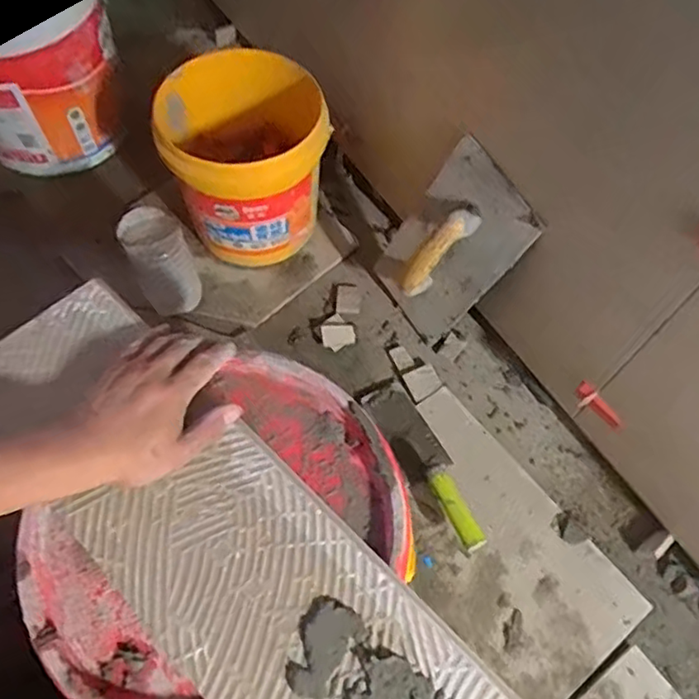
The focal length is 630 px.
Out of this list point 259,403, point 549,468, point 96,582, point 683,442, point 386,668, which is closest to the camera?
point 386,668

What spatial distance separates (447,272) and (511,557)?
408 mm

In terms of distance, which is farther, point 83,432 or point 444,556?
point 444,556

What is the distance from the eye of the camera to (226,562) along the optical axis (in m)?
0.49

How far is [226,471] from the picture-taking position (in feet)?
1.73

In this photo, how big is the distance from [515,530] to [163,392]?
564 millimetres

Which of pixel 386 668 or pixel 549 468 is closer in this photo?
pixel 386 668

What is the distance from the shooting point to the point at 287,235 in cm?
105.7

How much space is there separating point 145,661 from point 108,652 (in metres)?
0.03

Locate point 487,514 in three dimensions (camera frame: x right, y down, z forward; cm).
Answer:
(19.2, 23.0, 87.5)

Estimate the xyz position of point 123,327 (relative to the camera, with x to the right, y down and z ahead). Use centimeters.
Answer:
(-21.3, -2.1, 59.2)

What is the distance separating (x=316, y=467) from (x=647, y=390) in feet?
1.58

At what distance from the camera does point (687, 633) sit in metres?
0.83

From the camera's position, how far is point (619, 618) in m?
0.82

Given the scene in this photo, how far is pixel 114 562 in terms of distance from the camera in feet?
1.59

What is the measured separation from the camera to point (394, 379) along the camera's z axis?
982 mm

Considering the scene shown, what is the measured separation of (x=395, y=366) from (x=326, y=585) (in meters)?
0.54

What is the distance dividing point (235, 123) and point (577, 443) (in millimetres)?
760

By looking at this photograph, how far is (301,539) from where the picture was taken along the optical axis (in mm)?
502

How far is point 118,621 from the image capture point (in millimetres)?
489

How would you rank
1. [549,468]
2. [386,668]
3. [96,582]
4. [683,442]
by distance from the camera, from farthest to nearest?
[549,468] → [683,442] → [96,582] → [386,668]

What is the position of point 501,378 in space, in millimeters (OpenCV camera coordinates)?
(245, 47, 1008)

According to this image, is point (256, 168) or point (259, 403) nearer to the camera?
point (259, 403)
